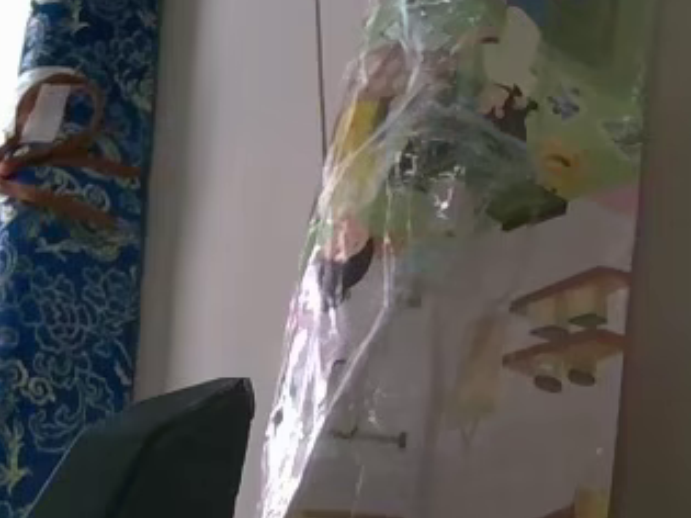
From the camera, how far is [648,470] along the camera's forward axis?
0.151 meters

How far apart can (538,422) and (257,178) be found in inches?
5.89

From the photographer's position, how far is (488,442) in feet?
0.470

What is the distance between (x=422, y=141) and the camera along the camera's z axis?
153mm

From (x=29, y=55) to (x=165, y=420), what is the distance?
0.303 metres

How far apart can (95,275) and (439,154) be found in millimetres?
195

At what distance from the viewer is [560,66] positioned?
171mm

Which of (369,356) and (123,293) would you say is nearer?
(369,356)

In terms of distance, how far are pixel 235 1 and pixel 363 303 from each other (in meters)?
0.208

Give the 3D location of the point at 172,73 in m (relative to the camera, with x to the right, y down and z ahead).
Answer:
(-0.063, -0.068, 0.341)

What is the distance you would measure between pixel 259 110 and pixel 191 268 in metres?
0.055

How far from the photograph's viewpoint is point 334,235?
0.505 feet

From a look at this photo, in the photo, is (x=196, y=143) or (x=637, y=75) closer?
(x=637, y=75)

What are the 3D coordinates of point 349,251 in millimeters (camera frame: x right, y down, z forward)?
(1, -1, 150)

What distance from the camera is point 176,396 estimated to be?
3.52 inches

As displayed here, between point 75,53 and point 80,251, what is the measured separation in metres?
0.084

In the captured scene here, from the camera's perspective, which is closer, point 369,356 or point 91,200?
point 369,356

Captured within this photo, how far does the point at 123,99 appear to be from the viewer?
355 mm

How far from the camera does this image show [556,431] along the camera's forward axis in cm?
15.1

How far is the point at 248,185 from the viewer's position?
278 millimetres

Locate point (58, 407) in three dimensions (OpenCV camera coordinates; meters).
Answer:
(-0.091, 0.048, 0.289)
